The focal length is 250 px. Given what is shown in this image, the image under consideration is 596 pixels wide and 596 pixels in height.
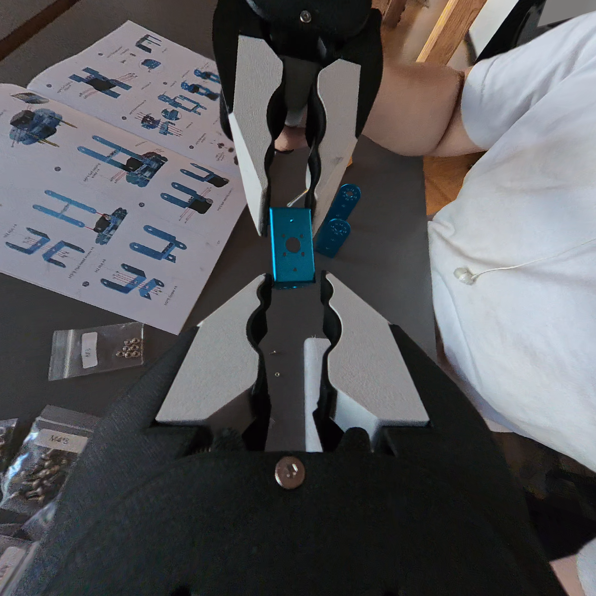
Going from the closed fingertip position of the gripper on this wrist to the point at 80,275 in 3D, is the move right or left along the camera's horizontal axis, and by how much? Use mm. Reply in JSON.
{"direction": "left", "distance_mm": 199}

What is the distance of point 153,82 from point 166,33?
0.414 ft

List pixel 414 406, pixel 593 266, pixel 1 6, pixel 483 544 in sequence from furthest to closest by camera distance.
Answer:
pixel 1 6
pixel 593 266
pixel 414 406
pixel 483 544

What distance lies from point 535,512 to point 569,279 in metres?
1.413

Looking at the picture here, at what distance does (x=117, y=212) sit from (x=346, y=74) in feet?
0.799

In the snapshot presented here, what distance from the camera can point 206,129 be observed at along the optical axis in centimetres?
33.6

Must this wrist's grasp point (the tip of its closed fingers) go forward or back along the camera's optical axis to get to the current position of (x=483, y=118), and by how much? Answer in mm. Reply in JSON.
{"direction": "forward", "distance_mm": 174}

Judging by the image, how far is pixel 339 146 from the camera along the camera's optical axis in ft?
0.466

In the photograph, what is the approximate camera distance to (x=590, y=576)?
0.194m

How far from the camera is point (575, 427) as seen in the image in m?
0.198

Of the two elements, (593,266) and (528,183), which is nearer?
(593,266)

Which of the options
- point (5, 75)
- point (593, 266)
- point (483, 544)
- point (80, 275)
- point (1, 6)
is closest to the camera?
point (483, 544)

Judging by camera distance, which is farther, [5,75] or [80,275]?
[5,75]

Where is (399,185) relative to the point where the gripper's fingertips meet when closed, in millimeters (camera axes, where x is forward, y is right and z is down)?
(242, 161, -164)

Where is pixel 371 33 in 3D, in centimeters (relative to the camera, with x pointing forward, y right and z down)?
(14.4, 4.2, -15.2)

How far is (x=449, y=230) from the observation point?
1.076 feet

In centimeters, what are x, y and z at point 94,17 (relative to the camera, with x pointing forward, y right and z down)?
(36.6, -29.8, -41.1)

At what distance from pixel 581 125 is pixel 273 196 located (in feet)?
0.981

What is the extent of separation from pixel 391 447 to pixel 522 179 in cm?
32.2

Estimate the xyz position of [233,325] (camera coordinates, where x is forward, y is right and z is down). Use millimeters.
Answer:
(94, -24, 10)

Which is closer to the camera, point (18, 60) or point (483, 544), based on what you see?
point (483, 544)

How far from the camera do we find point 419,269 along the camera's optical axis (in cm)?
33.8

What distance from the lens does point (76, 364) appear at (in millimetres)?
203

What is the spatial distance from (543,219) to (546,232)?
0.53 inches

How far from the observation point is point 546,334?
0.695ft

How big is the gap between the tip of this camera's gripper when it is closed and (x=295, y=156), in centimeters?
28.2

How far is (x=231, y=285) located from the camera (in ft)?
0.863
